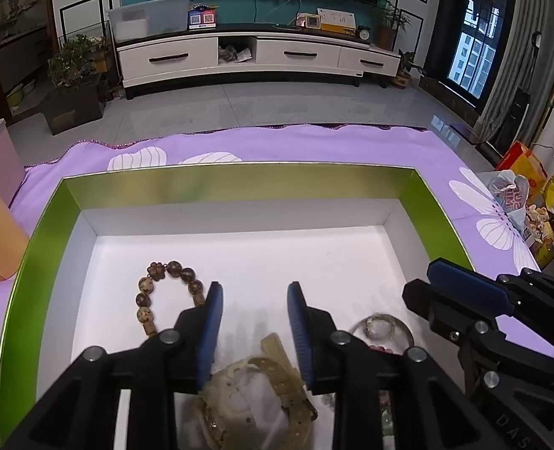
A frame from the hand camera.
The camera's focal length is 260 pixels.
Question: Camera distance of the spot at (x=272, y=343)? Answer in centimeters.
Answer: 14.2

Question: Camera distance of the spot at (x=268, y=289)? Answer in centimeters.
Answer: 18.6

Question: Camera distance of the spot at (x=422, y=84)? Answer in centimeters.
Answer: 216.0

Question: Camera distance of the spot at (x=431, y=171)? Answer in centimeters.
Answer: 32.4

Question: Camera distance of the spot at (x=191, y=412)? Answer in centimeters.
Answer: 12.2

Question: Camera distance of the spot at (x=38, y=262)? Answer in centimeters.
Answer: 10.7

